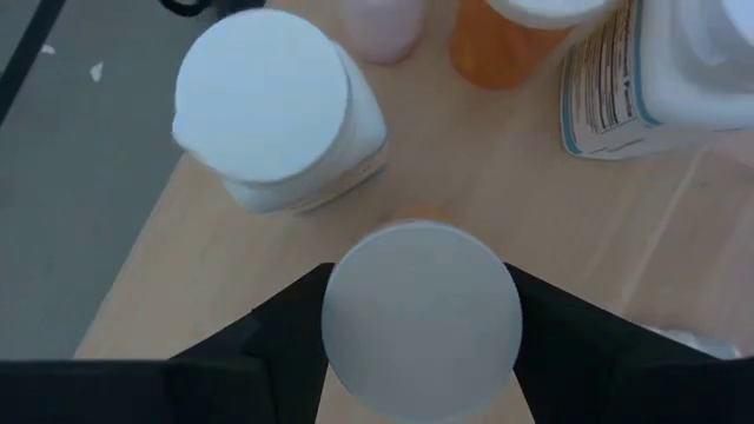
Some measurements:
<question>In a mirrored copy of this image, which would be further right, the larger labelled bottle @ (x=660, y=71) or the white bottle @ (x=283, y=112)?</question>
<answer>the white bottle</answer>
<question>If a cover slid in from the right edge of the image, would the white bottle @ (x=283, y=112) be hidden before or after the larger labelled bottle @ (x=660, y=71)?</question>
<answer>after</answer>
